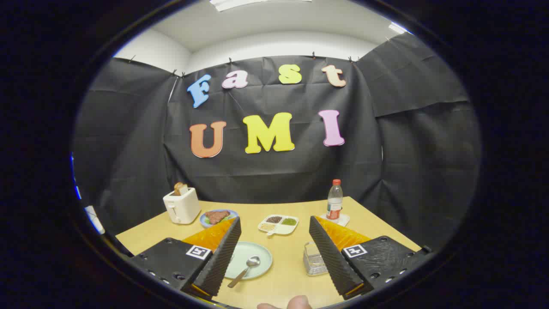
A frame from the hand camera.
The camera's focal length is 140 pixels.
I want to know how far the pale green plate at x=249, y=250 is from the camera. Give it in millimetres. Approximately 338 millimetres.
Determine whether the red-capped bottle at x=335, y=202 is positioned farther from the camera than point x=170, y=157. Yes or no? No.
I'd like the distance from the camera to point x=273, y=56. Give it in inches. Approximately 36.8 inches.
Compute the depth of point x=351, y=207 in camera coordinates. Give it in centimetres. Approximately 62.9 centimetres.
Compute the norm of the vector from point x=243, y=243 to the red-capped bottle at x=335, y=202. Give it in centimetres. Approximately 38.6 centimetres.
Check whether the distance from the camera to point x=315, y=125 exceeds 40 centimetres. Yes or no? Yes.
